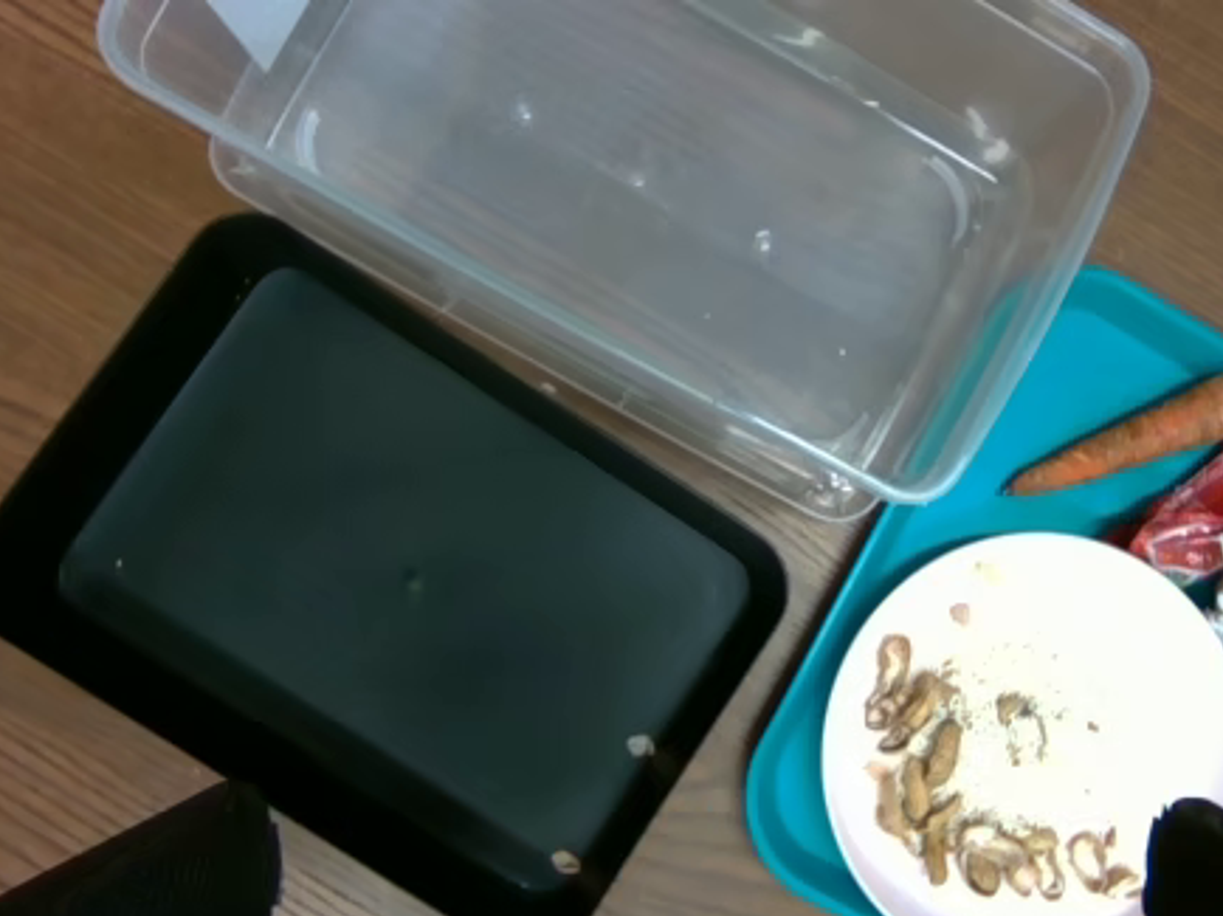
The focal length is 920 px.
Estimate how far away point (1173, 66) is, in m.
0.431
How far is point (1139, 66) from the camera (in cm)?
31.4
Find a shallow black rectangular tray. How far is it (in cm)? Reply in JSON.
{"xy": [322, 548], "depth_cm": 38.0}
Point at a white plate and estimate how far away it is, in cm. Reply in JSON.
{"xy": [1091, 618], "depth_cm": 40.0}
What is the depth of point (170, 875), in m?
0.077
